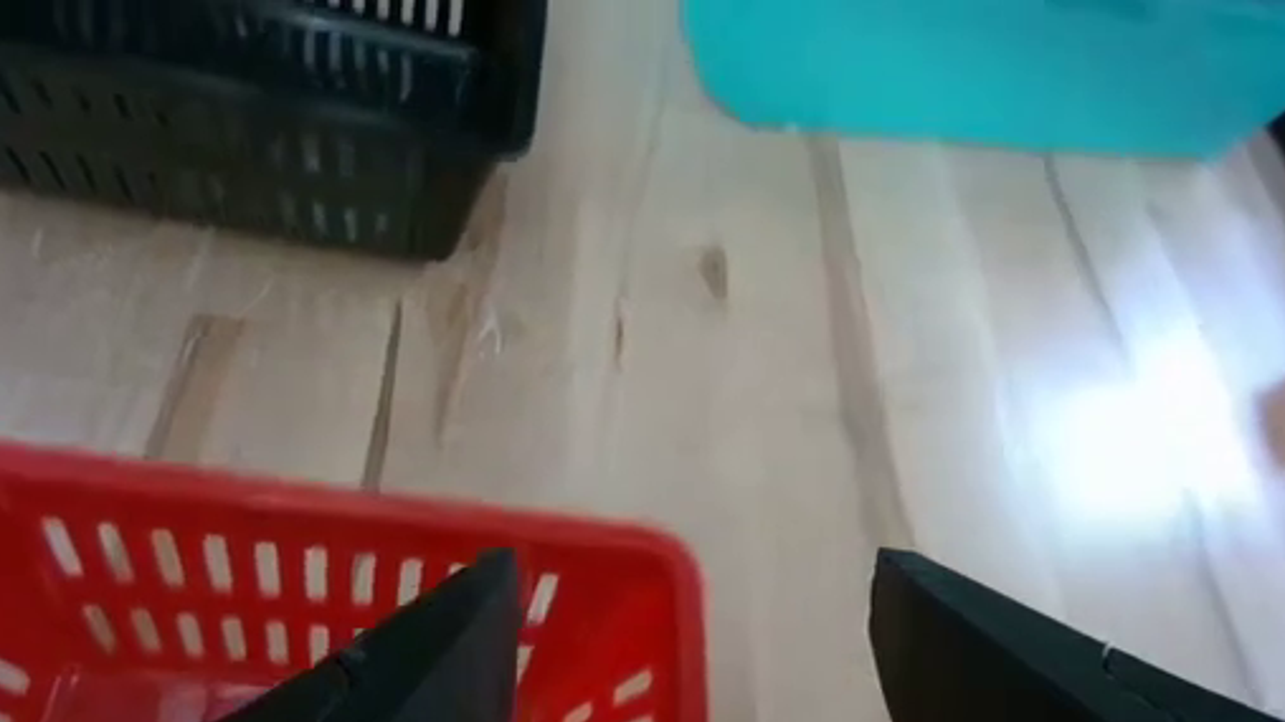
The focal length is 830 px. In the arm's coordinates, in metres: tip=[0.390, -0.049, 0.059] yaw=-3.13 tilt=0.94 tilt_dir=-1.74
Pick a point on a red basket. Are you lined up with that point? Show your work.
Red basket: pixel (77, 596)
Going straight down, the gripper lands at: (681, 628)
Offset right in the picture ≈ -0.091 m
Offset up in the picture ≈ 0.006 m
Picture right, in the arm's axes = (cos(yaw), sin(yaw)) = (cos(-3.13), sin(-3.13)) = (-1.000, -0.012)
Picture up, in the arm's axes = (-sin(yaw), cos(yaw)) = (0.012, -1.000)
Move = offset right · picture right + offset up · picture up = -0.091 · (-1.000, -0.012) + 0.006 · (0.012, -1.000) = (0.091, -0.005) m
Goal = tip + move = (0.390, -0.049) + (0.091, -0.005) = (0.481, -0.054) m
Distance to move = √(0.091² + (-0.005)²) = 0.091 m
Lined up (within 0.02 m)? 0.091 ≥ 0.02, so no
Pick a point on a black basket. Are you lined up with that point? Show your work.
Black basket: pixel (310, 122)
Going straight down, the gripper lands at: (681, 628)
Offset right in the picture ≈ -0.072 m
Offset up in the picture ≈ 0.097 m
Picture right, in the arm's axes = (cos(yaw), sin(yaw)) = (cos(-3.13), sin(-3.13)) = (-1.000, -0.012)
Picture up, in the arm's axes = (-sin(yaw), cos(yaw)) = (0.012, -1.000)
Move = offset right · picture right + offset up · picture up = -0.072 · (-1.000, -0.012) + 0.097 · (0.012, -1.000) = (0.073, -0.096) m
Goal = tip + move = (0.390, -0.049) + (0.073, -0.096) = (0.463, -0.145) m
Distance to move = √(0.073² + (-0.096)²) = 0.121 m
Lined up (within 0.02 m)? 0.121 ≥ 0.02, so no
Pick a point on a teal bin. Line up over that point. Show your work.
Teal bin: pixel (1113, 77)
Going straight down, the gripper lands at: (681, 628)
Offset right in the picture ≈ 0.169 m
Offset up in the picture ≈ 0.219 m
Picture right, in the arm's axes = (cos(yaw), sin(yaw)) = (cos(-3.13), sin(-3.13)) = (-1.000, -0.012)
Picture up, in the arm's axes = (-sin(yaw), cos(yaw)) = (0.012, -1.000)
Move = offset right · picture right + offset up · picture up = 0.169 · (-1.000, -0.012) + 0.219 · (0.012, -1.000) = (-0.166, -0.221) m
Goal = tip + move = (0.390, -0.049) + (-0.166, -0.221) = (0.224, -0.270) m
Distance to move = √((-0.166)² + (-0.221)²) = 0.276 m
Lined up to begin with (within 0.02 m)? 0.276 ≥ 0.02, so no
